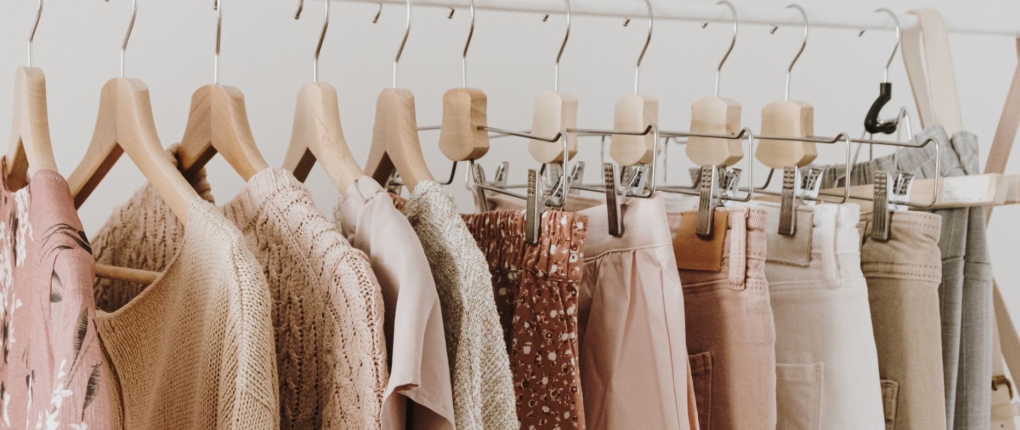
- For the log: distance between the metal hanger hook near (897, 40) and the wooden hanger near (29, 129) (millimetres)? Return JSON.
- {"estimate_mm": 730}
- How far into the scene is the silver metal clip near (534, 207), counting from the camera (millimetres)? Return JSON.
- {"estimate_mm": 834}
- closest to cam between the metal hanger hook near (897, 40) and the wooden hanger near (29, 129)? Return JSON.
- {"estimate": "wooden hanger"}
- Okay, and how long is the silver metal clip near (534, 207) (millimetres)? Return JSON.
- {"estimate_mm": 53}
